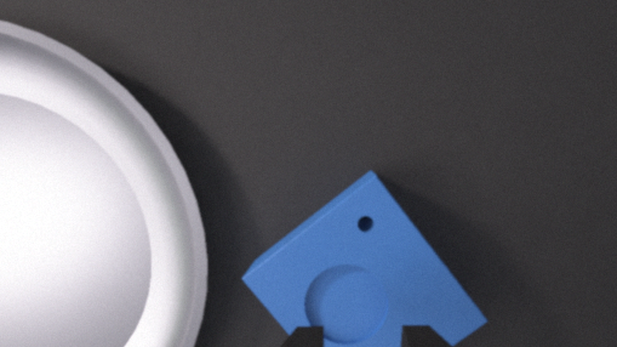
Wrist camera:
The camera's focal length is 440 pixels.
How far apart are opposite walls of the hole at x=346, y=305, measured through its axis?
Approximately 1.3 inches
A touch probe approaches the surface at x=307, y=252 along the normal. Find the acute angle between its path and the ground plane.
Approximately 90 deg
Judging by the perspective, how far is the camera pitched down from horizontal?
Approximately 84 deg
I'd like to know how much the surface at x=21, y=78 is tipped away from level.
Approximately 17 deg
